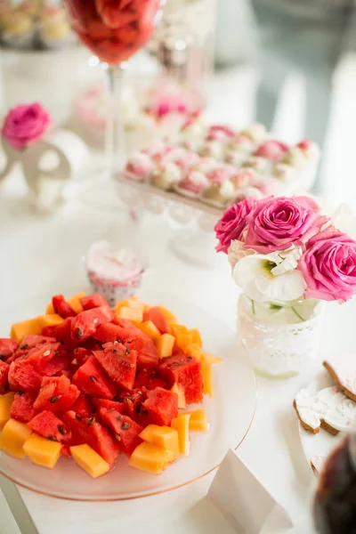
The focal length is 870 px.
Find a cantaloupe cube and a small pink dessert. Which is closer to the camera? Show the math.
Cantaloupe cube: pixel (150, 457), depth ≈ 71.5 cm
Small pink dessert: pixel (113, 271), depth ≈ 93.7 cm
Comparison: 71.5 < 93.7
Closer: cantaloupe cube
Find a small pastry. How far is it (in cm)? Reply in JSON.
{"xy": [192, 184], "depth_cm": 99.0}
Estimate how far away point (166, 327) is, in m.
0.832
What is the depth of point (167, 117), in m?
1.321
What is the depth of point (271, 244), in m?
0.770
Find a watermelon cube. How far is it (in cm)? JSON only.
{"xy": [93, 436], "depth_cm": 72.5}
